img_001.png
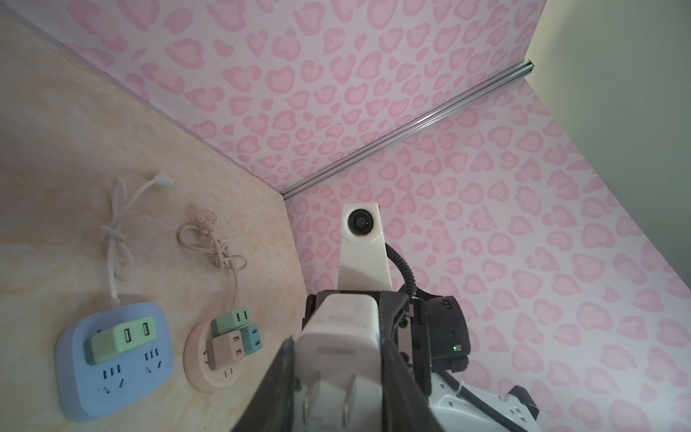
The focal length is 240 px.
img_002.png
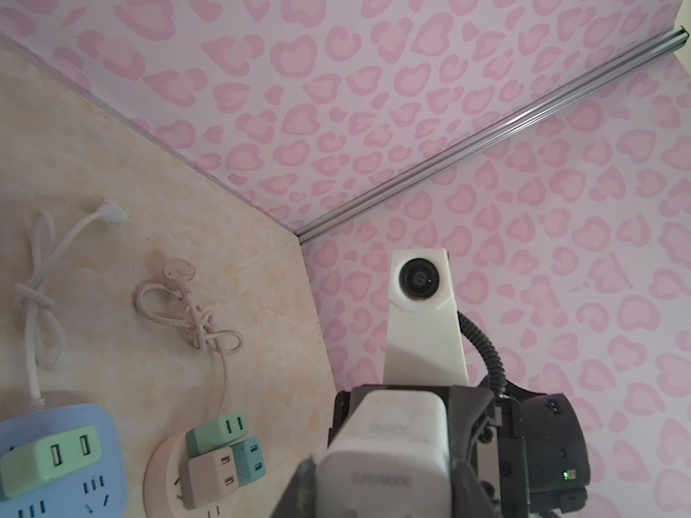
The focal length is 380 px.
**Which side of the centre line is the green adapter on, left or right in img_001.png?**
Left.

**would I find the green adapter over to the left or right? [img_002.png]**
Left.

